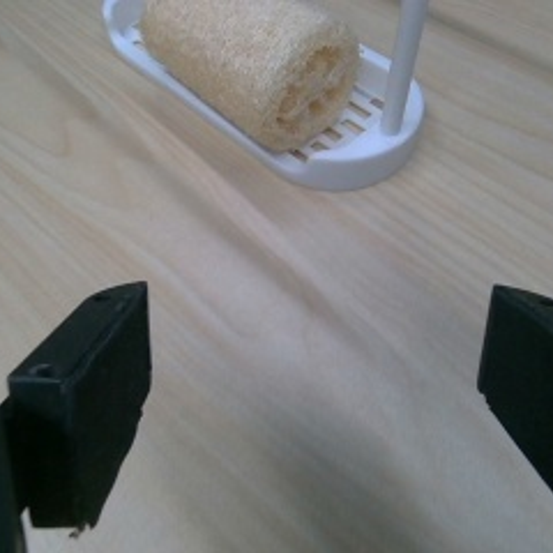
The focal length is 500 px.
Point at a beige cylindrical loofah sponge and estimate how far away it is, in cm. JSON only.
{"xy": [261, 54], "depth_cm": 16.4}
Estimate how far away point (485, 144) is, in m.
0.20
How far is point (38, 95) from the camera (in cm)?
22.7
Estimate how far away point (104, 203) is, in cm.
19.2
